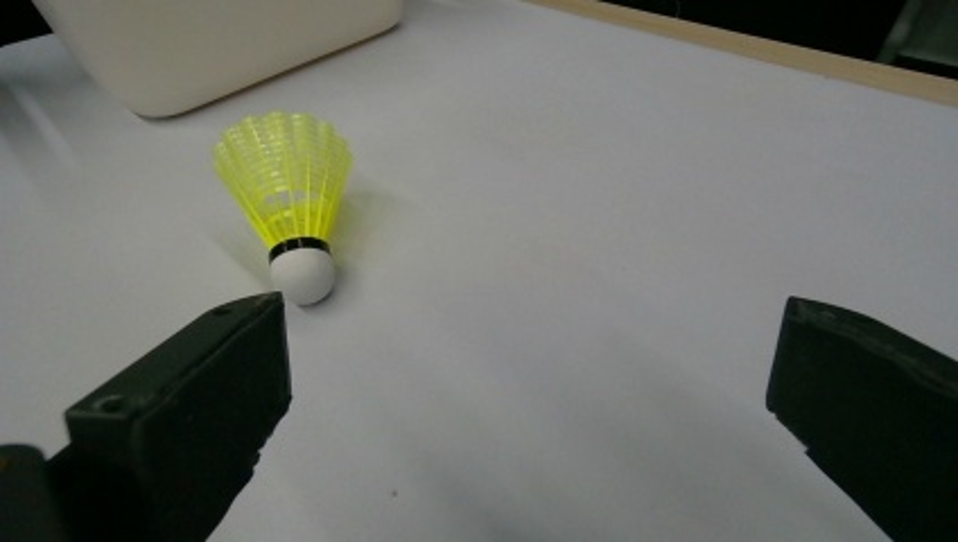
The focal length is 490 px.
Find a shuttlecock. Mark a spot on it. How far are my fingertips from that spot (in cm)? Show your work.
Where the fingertips would meet: at (517, 299), depth ≈ 11.2 cm
Shuttlecock: at (281, 152), depth ≈ 22.1 cm
Ahead = object depth − fingertip depth = 22.1 − 11.2 = 10.9 cm
Right of the fingertips ≈ -9.8 cm
Down from the fingertips ≈ -6.0 cm
Straight-line distance = √(ahead² + right² + down²) = √(10.9² + (-9.8)² + (-6.0)²) = 15.8 cm
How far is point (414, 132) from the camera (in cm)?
31.4
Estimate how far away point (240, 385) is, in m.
0.073
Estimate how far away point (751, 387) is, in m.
0.173
